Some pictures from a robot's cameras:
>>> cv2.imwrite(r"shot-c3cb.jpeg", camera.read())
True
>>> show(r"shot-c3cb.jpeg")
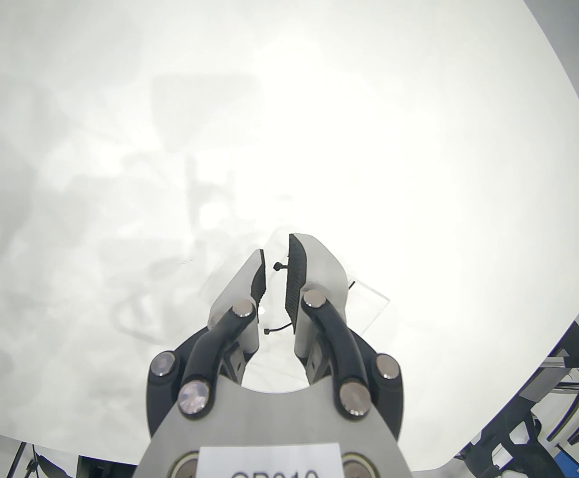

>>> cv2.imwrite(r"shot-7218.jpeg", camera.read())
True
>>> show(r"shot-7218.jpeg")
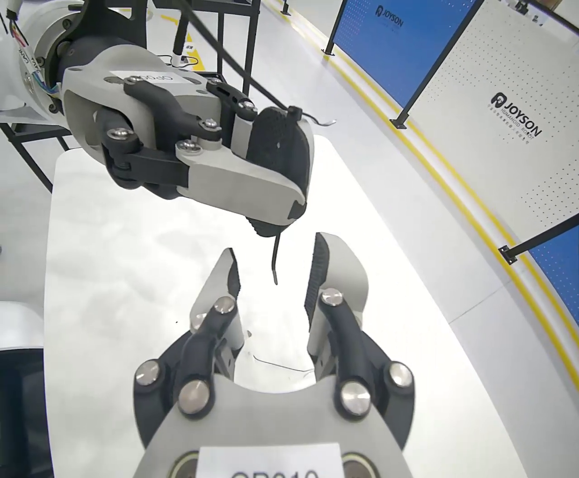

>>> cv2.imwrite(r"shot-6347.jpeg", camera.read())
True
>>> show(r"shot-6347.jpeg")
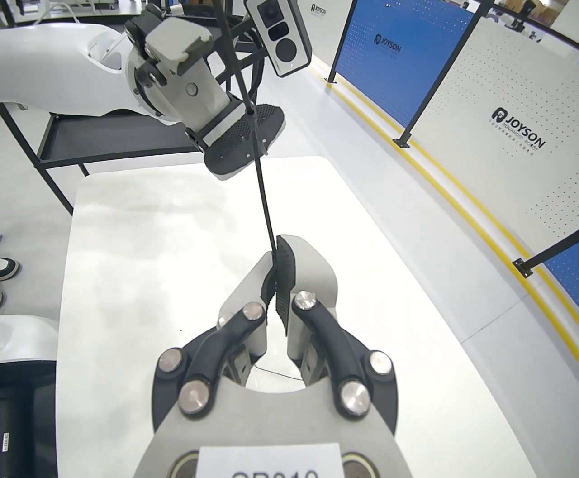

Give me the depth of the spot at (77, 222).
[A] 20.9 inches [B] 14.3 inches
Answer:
B
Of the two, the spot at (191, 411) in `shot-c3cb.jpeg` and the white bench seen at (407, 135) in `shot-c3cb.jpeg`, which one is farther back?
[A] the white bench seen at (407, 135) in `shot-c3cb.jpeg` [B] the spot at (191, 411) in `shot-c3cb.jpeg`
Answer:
A
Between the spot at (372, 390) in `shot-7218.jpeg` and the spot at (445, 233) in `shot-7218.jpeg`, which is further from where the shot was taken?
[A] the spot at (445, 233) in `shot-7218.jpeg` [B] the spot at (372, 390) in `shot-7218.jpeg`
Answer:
A
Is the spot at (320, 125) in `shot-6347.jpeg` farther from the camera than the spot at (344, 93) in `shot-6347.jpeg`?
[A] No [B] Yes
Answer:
A
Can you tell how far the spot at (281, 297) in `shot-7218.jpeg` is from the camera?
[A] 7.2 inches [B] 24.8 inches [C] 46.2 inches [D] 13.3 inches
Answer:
D
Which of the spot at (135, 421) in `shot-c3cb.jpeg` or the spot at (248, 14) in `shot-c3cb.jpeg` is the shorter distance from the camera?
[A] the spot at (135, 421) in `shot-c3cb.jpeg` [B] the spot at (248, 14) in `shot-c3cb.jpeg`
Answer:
B
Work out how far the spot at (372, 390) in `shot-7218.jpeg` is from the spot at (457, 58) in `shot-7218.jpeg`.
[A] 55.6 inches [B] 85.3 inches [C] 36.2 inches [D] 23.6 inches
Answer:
B
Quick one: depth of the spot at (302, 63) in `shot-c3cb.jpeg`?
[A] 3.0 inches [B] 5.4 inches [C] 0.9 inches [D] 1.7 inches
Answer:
B
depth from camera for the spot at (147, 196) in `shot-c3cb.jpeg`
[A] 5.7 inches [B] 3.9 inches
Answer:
A
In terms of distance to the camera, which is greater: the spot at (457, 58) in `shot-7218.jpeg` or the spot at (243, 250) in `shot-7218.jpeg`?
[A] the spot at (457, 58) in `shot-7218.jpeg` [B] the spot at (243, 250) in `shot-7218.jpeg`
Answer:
A
